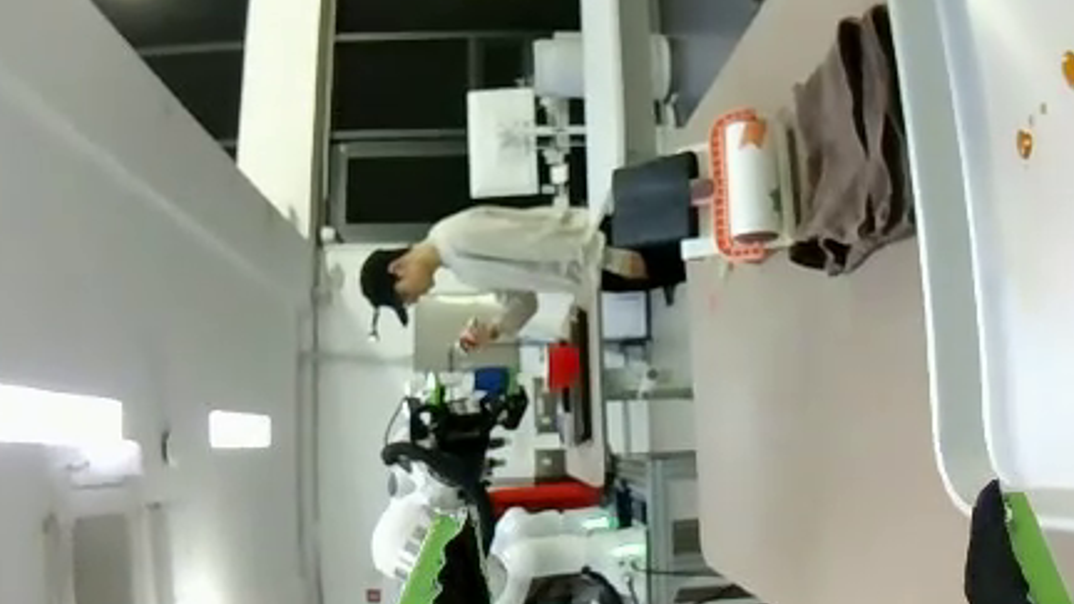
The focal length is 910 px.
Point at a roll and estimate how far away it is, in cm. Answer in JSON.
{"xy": [749, 147], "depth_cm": 76.3}
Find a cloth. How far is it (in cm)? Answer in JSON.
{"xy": [853, 210], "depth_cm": 57.4}
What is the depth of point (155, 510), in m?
3.386
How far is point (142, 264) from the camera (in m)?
3.499
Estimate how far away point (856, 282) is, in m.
0.644
